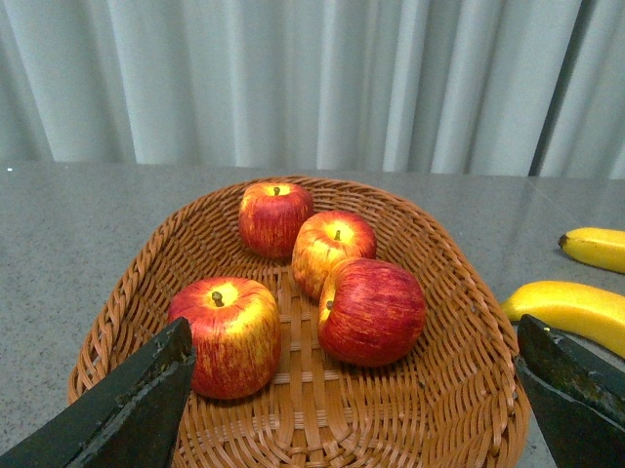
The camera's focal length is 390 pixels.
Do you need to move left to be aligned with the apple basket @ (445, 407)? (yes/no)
no
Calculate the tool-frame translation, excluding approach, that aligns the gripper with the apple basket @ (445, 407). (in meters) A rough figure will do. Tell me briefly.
Go 0.07 meters to the right and 0.13 meters down.
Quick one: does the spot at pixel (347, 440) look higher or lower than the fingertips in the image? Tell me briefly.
In the image, the spot at pixel (347, 440) appears lower than the fingertips.
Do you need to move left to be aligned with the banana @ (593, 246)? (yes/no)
no
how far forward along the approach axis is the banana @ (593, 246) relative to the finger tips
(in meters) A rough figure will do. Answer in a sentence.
Counting only the direction the gripper points, the banana @ (593, 246) is ahead of the jaw tips by 0.26 meters.
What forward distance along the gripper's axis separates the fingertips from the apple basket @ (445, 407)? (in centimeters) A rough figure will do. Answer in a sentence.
The remaining forward travel before the fingers are even with the apple basket @ (445, 407) is 7 centimeters.
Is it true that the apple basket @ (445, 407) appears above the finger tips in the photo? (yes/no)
No.
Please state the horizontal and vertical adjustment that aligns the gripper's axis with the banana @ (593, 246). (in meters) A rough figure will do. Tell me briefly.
Shift 0.28 meters to the right and 0.13 meters down.
